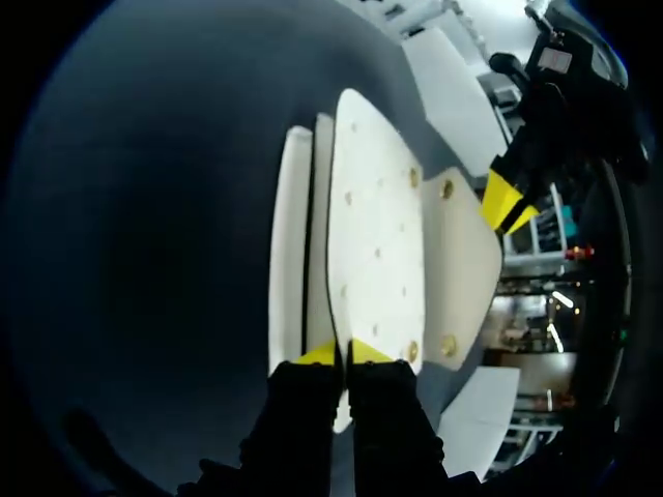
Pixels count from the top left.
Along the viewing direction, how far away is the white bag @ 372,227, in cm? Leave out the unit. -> 12.6
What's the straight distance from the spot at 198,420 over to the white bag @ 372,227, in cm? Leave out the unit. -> 16.4
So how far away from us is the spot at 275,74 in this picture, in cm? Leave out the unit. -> 14.0
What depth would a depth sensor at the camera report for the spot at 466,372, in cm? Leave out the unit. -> 42.7
